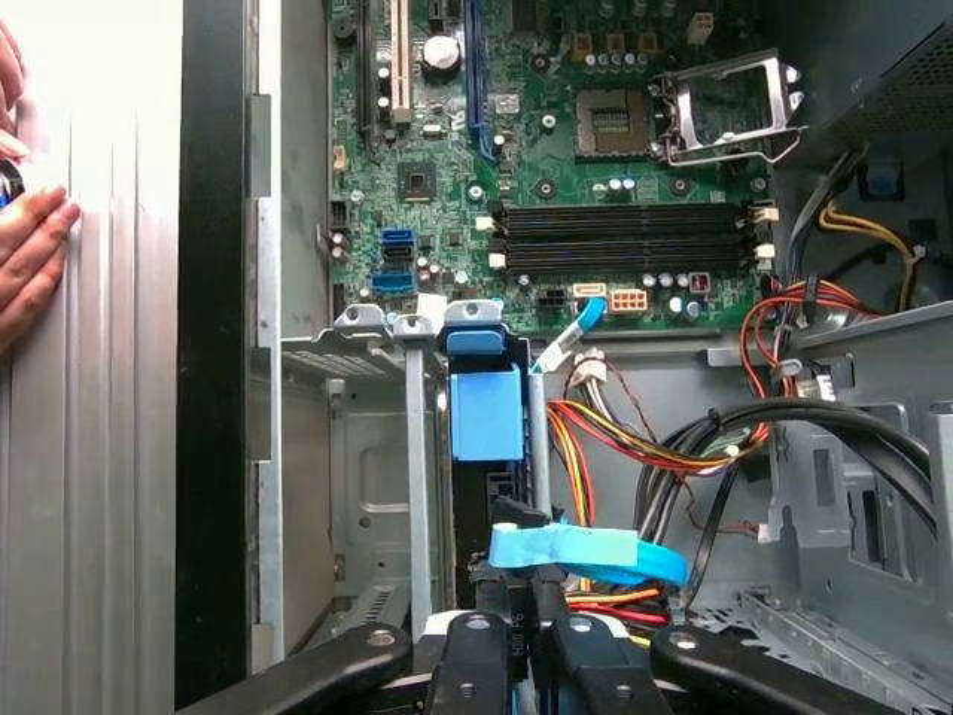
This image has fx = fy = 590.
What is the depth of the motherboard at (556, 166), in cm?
32.9
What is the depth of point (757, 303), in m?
0.306
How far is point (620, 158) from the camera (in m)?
0.331
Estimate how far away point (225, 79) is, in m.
0.170
